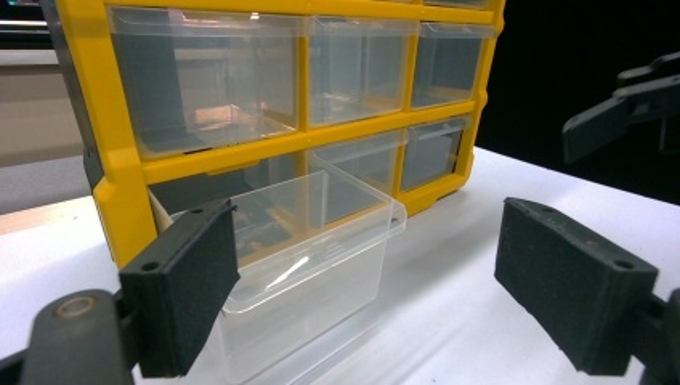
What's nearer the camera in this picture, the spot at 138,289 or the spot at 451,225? The spot at 138,289.
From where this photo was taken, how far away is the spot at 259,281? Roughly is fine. ~15 centimetres.
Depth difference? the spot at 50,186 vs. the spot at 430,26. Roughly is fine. ~28 centimetres.
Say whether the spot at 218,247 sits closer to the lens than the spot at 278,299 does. Yes.
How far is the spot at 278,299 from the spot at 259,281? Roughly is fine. ~4 centimetres.
